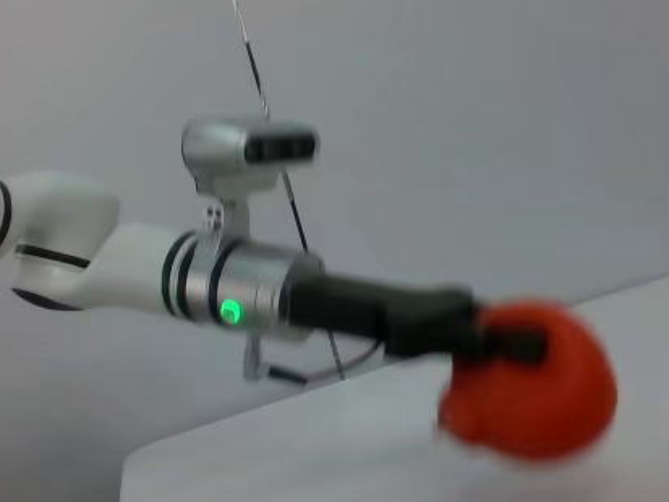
**Estimate the true distance between pixel (642,214) and pixel (376,60). Give it in cm. Number only.**
28.8

**What is the distance between the camera and pixel (25,353)? Give it in cm. Number only.**
85.7

**At what distance from the camera does pixel (642,214) appear? Give it in cm. Number only.**
91.1

